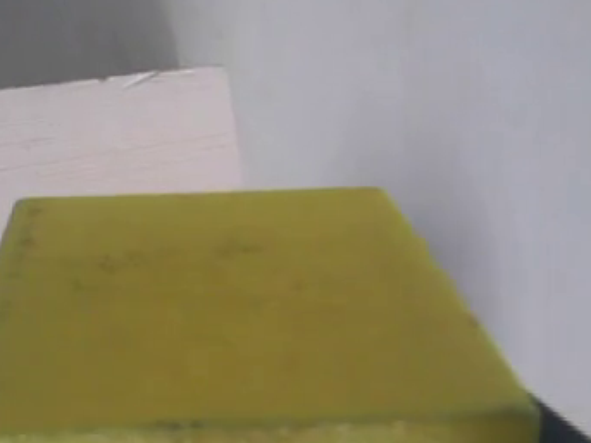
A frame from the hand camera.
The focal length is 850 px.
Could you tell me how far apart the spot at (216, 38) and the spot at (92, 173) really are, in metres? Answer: approximately 0.104m
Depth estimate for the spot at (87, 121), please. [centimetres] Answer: approximately 20.7cm
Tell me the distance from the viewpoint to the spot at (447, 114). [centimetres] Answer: approximately 32.3cm
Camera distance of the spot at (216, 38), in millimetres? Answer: approximately 296mm
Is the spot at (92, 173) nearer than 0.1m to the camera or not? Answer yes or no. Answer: no
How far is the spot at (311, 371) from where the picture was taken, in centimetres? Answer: approximately 8.5cm
